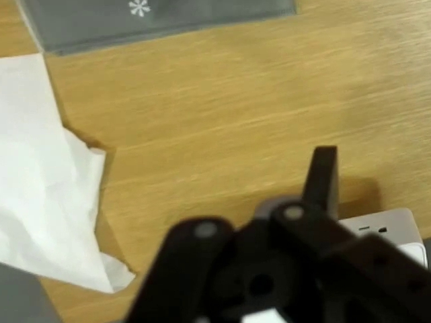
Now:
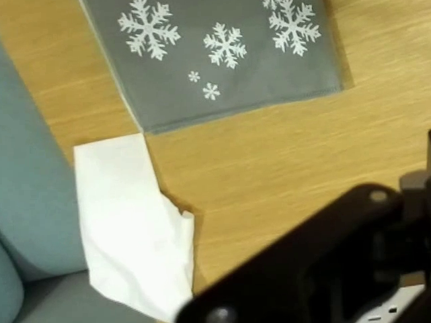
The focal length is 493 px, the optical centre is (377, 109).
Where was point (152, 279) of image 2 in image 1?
[46, 228]
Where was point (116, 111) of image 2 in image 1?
[8, 24]
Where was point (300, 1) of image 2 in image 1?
out of view
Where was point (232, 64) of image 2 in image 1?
out of view
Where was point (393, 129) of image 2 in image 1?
[340, 61]
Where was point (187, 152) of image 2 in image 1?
[101, 78]
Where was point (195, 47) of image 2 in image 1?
out of view
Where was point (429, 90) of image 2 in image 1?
[379, 23]
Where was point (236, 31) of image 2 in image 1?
out of view
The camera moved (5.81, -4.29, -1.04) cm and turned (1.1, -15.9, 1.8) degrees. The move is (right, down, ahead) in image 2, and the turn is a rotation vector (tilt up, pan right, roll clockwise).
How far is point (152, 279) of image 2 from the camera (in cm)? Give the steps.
In image 1: (46, 228)
Lens distortion: small
With the camera's turn undone = (46, 228) rotated by (-1.1, 15.9, -1.8) degrees = (219, 229)
Shift in x = 219 − 152 = 67 px
Pixels from centre = 219 − 377 = -158 px
Depth = (focal length × move right − pixels from centre × move ahead) / shift = (493 × 5.81 − (-158) × (-1.04)) / 67 = (2864.33 − 164.32) / 67 = 2700.01 / 67 = 40.3 cm
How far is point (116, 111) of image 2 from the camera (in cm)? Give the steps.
In image 1: (8, 24)
Lens distortion: small
With the camera's turn undone = (8, 24) rotated by (-1.1, 15.9, -1.8) degrees = (187, 53)
Shift in x = 187 − 116 = 71 px
Pixels from centre = 187 − 377 = -190 px
Depth = (focal length × move right − pixels from centre × move ahead) / shift = (493 × 5.81 − (-190) × (-1.04)) / 71 = (2864.33 − 197.6) / 71 = 2666.73 / 71 = 37.6 cm
